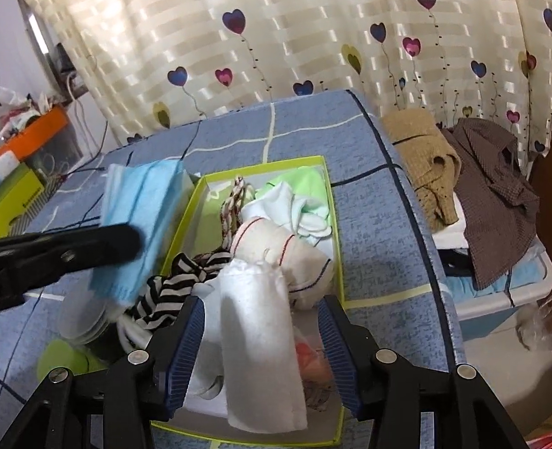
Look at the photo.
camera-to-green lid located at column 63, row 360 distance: 156 mm
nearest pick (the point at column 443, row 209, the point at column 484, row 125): the point at column 443, row 209
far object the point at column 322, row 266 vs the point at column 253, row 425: the point at column 322, row 266
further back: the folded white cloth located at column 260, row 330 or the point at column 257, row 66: the point at column 257, row 66
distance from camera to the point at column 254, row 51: 576 mm
